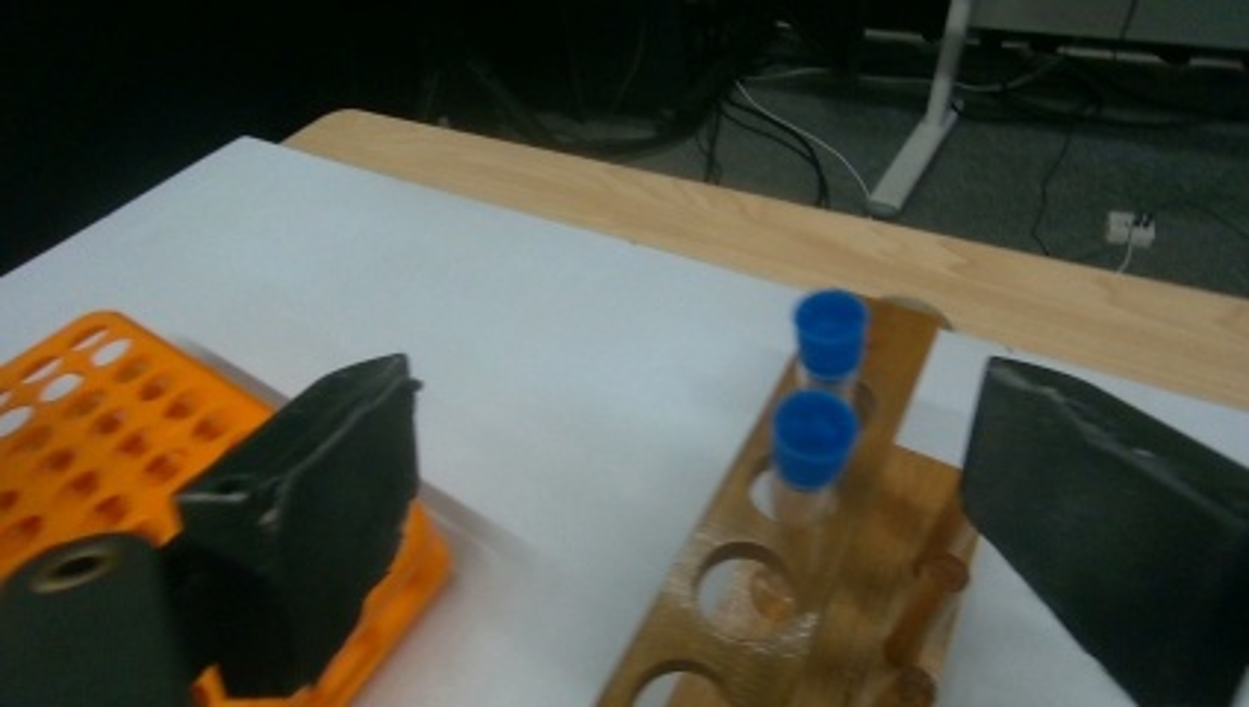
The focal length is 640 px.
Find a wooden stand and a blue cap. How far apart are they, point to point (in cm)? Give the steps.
Wooden stand: pixel (855, 655), depth ≈ 19.6 cm
Blue cap: pixel (814, 419), depth ≈ 12.7 cm
Offset in the image plane ≈ 8.7 cm
Depth offset = 19.6 - 12.7 = 6.9 cm
Total distance = √(offset in the image plane² + depth offset²) = √(8.7² + 6.9²) = 11.1 cm
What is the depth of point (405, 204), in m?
0.44
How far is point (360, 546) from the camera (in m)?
0.07
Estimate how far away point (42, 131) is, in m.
0.80
